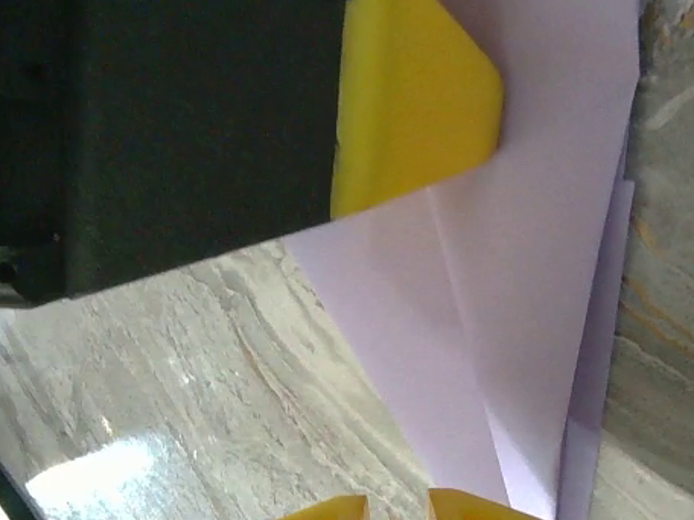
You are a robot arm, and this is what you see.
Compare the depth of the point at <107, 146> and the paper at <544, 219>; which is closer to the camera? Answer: point at <107, 146>
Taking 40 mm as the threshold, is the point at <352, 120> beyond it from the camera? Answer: Yep
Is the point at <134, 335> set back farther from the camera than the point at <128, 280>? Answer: Yep
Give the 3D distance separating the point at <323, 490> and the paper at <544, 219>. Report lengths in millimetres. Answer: 96
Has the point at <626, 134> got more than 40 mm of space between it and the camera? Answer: Yep
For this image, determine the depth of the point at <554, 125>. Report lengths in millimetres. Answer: 98
